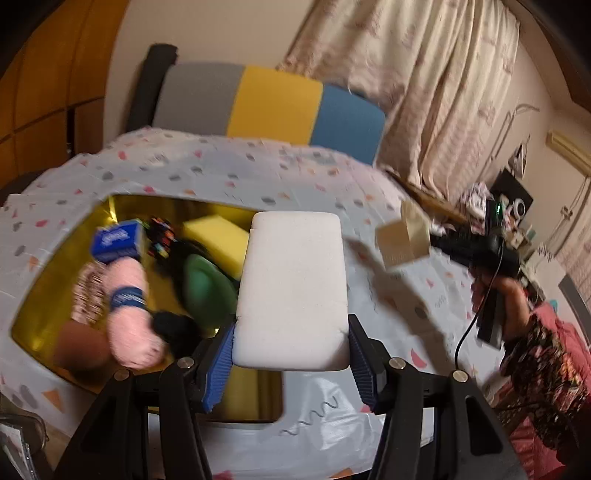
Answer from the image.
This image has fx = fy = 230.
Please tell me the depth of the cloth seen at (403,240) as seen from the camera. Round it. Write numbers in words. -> Thirty-five centimetres.
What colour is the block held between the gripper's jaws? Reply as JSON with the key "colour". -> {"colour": "white"}
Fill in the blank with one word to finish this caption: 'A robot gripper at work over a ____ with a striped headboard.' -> Bed
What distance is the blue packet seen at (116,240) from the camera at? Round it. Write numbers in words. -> Twenty-three centimetres.
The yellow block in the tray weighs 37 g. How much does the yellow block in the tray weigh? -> The yellow block in the tray weighs 37 g.
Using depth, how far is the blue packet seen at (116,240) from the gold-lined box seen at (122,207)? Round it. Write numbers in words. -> Nine centimetres.
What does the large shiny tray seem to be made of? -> The tray seems to be made of shiny gold-coloured metal.
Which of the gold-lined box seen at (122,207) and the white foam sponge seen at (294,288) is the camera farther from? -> The gold-lined box.
